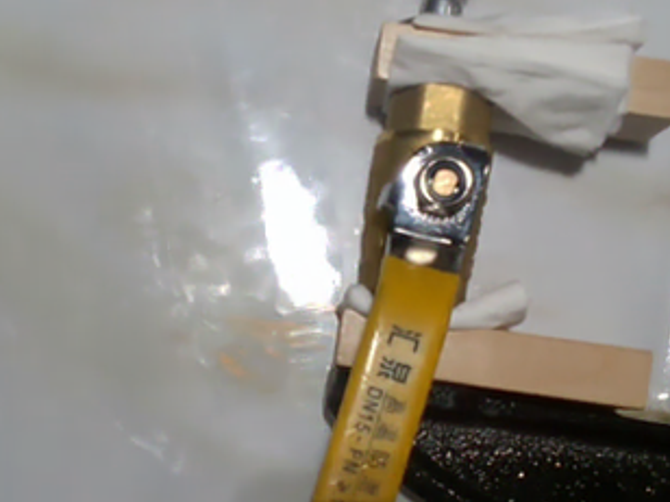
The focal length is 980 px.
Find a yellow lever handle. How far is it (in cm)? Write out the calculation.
Position in the image: (416, 290)
Edges: (342, 406), (417, 428)
Size in the image = √((417 − 342)² + (428 − 406)²) = 78 px
Actual size ≈ 1.6 cm
Depth = focal length × actual size ÷ size in the image = 980 × 1.6 ÷ 78 = 20.1 cm
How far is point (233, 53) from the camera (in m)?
0.274
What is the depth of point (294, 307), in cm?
27.0
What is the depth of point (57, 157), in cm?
27.6
